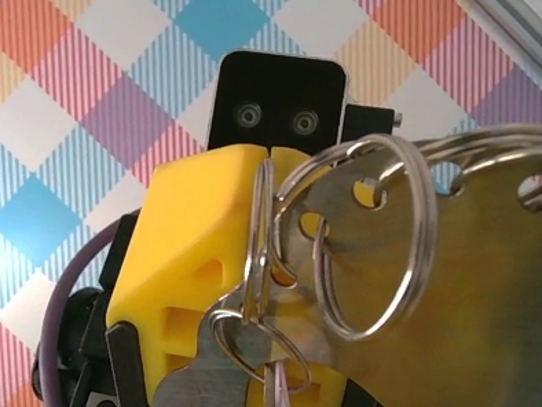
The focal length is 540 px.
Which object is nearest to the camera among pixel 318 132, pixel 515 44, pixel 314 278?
pixel 314 278

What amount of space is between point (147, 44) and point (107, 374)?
0.612 meters

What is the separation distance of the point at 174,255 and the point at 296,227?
0.021 m

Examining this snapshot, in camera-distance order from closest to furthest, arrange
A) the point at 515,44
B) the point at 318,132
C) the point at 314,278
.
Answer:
1. the point at 314,278
2. the point at 318,132
3. the point at 515,44

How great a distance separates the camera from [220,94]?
176 mm

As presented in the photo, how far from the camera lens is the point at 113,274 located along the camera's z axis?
155 mm

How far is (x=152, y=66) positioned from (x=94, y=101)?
8.5 cm

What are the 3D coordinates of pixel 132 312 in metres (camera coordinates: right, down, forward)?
(-0.024, 0.019, 0.093)

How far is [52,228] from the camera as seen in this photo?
0.696 metres

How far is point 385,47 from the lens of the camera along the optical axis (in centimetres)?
70.1

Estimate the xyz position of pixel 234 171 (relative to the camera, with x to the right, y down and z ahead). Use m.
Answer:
(-0.006, -0.005, 0.083)

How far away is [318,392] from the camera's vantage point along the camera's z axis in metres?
0.093

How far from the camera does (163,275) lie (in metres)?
0.087

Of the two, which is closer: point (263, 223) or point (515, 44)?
point (263, 223)

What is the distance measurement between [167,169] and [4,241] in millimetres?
679

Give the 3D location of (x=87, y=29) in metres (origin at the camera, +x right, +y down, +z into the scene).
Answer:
(-0.231, -0.218, 0.700)

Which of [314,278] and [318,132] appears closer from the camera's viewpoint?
[314,278]

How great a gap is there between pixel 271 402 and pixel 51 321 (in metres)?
0.166

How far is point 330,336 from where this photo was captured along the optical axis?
0.264 feet

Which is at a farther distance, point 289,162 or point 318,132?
point 318,132

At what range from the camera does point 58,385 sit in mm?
210

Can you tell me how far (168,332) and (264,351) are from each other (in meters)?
0.020

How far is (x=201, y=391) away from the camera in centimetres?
9.5
